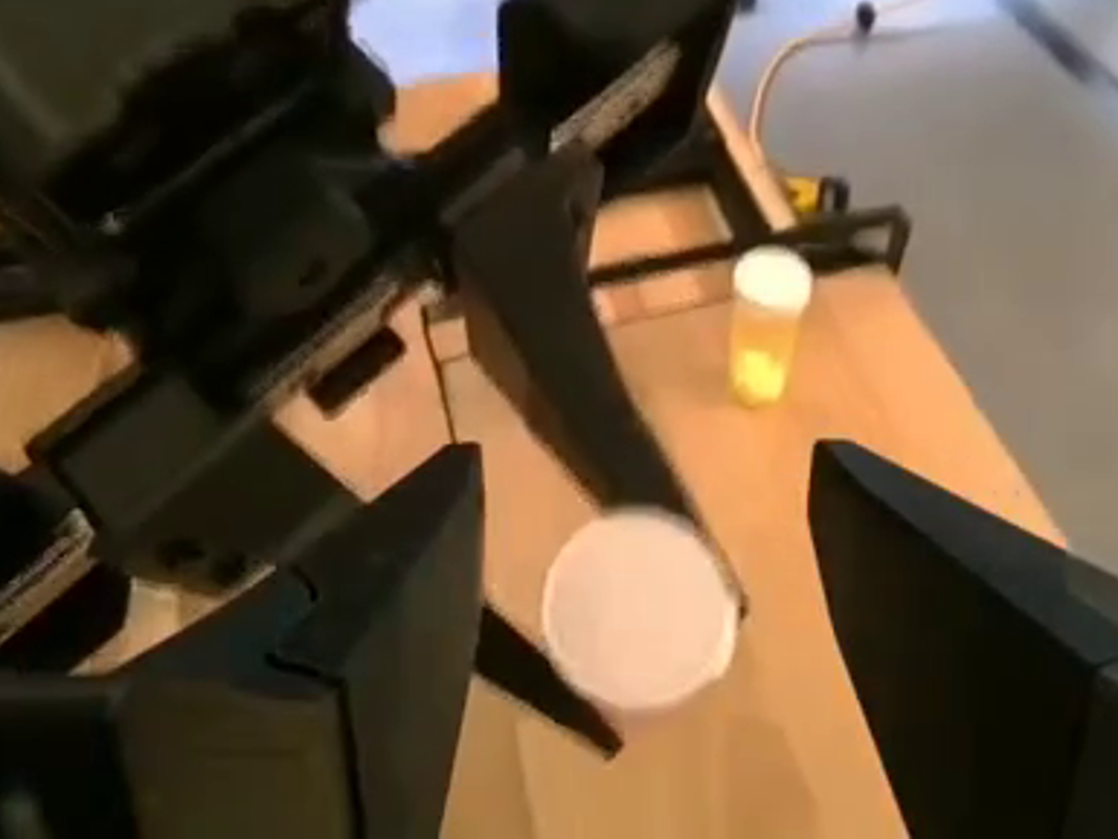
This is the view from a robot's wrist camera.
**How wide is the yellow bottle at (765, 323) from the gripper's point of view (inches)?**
1.0in or so.

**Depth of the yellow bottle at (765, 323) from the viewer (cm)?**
Maybe 33.4cm.

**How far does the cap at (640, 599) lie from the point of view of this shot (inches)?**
About 5.1in.

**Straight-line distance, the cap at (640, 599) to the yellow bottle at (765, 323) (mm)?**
It's about 216mm.

